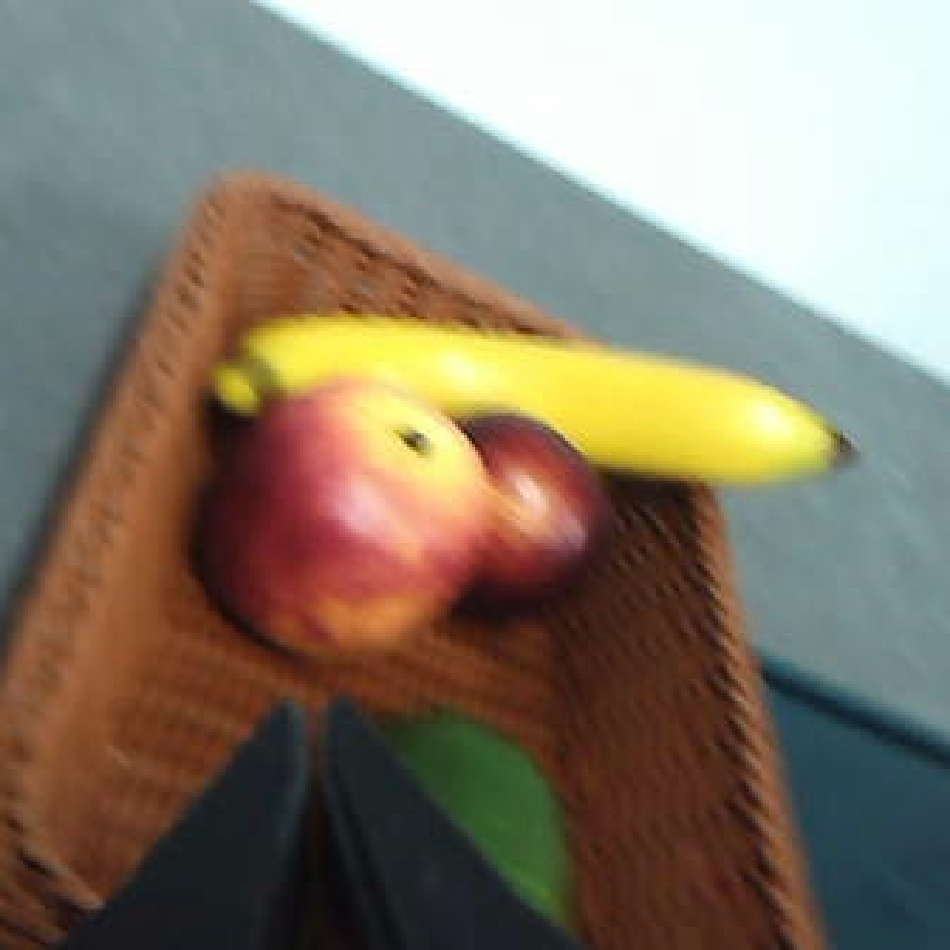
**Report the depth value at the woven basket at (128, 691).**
31.4 cm

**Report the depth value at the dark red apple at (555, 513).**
36.8 cm

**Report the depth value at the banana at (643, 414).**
40.4 cm

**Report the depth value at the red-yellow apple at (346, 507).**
31.3 cm

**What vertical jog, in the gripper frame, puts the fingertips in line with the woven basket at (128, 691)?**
down: 9.9 cm

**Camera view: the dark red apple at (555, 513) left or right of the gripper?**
right

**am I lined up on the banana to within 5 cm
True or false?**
false

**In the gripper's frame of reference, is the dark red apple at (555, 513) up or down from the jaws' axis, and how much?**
down: 8.0 cm

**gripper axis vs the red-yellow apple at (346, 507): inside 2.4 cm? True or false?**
false

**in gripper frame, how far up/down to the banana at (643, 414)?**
down: 6.5 cm

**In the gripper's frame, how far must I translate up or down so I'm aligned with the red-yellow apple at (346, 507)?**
down: 5.6 cm

